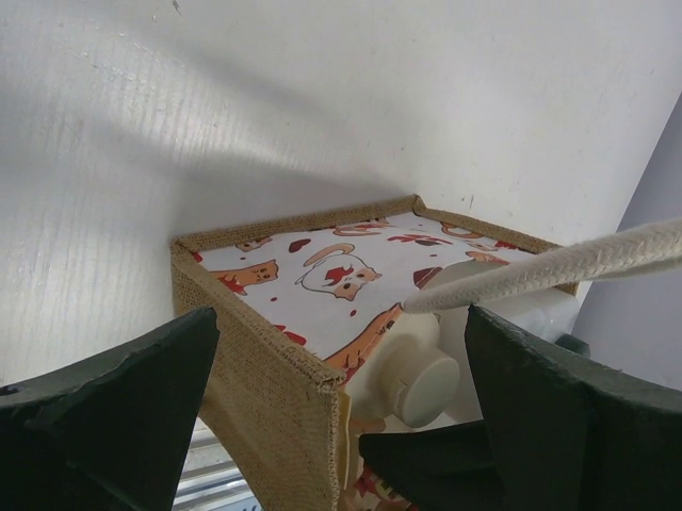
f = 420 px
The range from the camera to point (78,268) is 22 cm.
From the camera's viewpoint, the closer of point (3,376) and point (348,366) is point (348,366).
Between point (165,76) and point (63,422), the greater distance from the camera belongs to point (165,76).
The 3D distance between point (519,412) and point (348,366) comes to 7 cm.
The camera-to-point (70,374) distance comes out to 9 cm.
